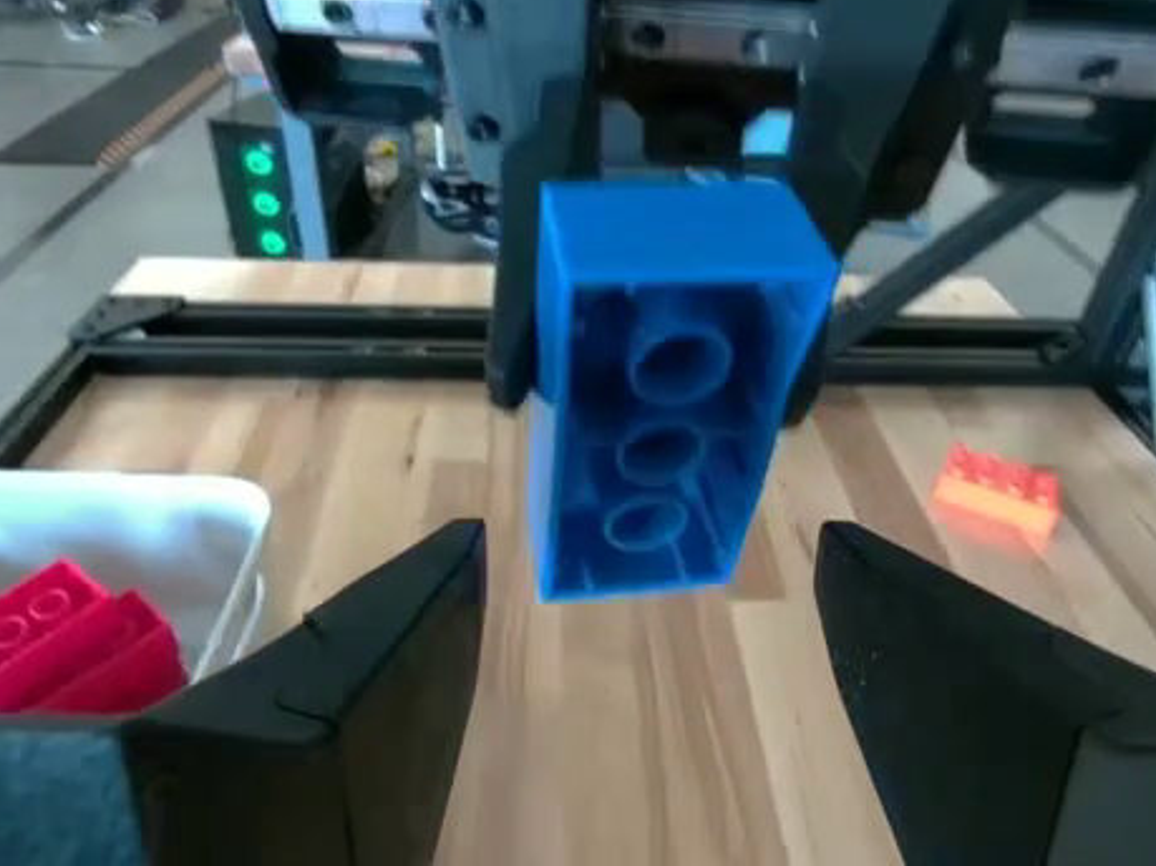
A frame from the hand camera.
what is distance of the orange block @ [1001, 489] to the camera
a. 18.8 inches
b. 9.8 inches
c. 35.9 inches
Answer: a.
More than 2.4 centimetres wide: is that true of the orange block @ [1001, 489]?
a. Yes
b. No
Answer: a.
